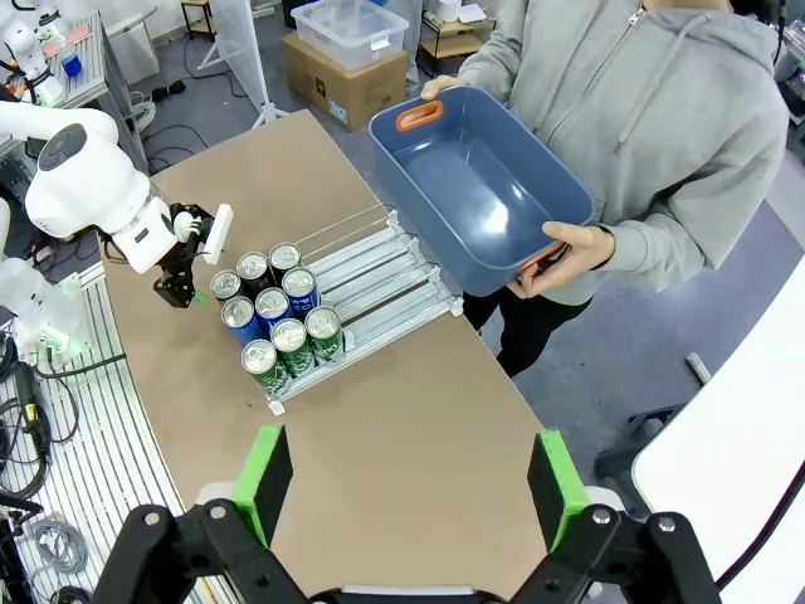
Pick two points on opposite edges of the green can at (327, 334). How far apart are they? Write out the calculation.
Physical span ≈ 4.7 cm
Edges: (310, 339), (342, 330)
Apparent span = √((342 - 310)² + (339 - 330)²) = 33 px
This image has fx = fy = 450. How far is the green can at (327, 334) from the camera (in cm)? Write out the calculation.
Depth = focal length · physical span / apparent span = 450 · 4.7 / 33 = 64.1 cm
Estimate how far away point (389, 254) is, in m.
0.86
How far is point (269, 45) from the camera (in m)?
2.58
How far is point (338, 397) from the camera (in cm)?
74.8
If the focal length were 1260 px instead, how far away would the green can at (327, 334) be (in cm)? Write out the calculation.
Depth = focal length · physical span / apparent span = 1260 · 4.7 / 33 = 179.5 cm
